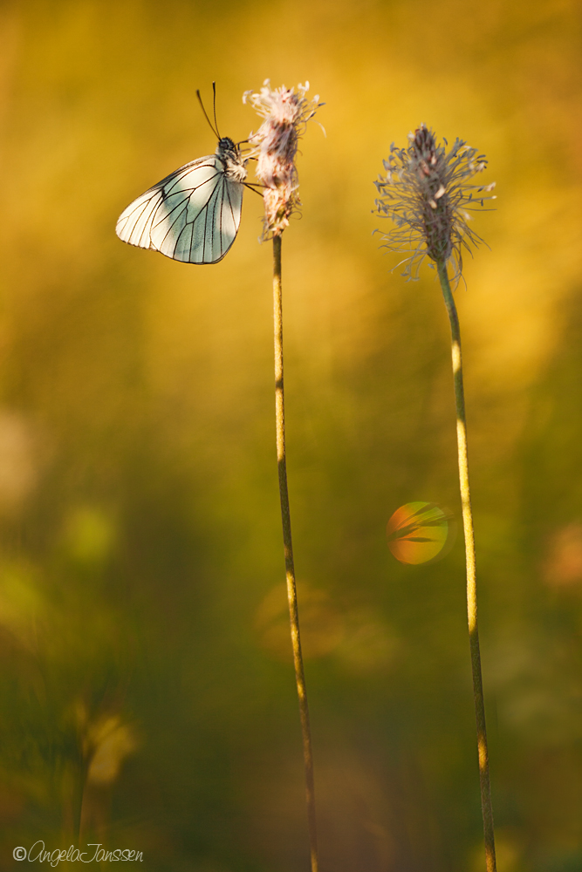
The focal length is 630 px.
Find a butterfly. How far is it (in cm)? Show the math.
Position in the image: (190, 207)
Edge pixels: (140, 247), (241, 158)
Apparent span = √((241 − 140)² + (247 − 158)²) = 135 px
True span ≈ 3.3 cm
Depth = focal length × true span / apparent span = 630 × 3.3 / 135 = 15.4 cm
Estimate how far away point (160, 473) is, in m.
0.18
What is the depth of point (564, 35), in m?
0.16
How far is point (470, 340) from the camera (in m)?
0.17
